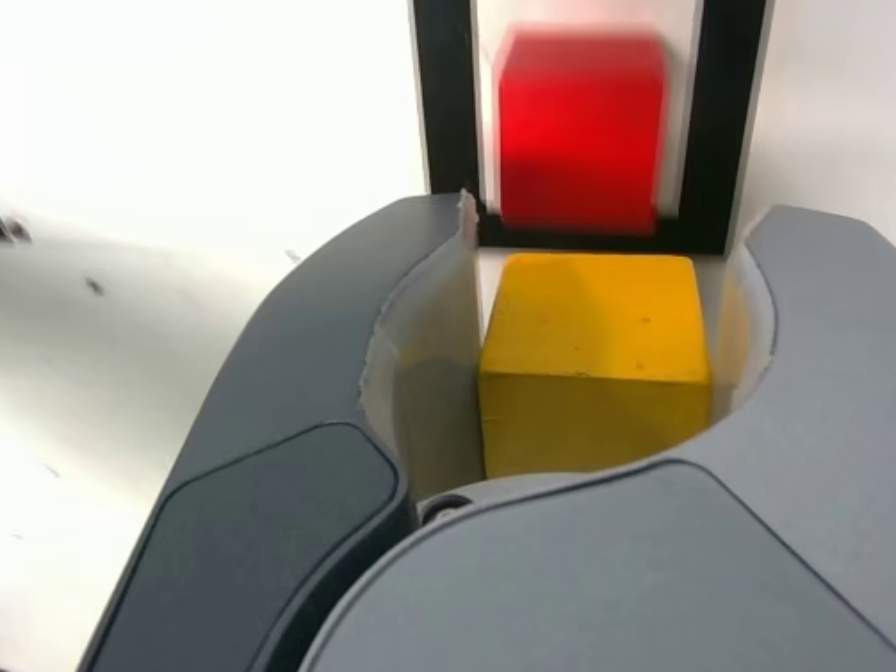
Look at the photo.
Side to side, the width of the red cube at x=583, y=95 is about 4 centimetres.
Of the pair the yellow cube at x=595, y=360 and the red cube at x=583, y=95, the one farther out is the red cube.
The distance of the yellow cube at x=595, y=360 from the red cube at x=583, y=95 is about 7 centimetres.
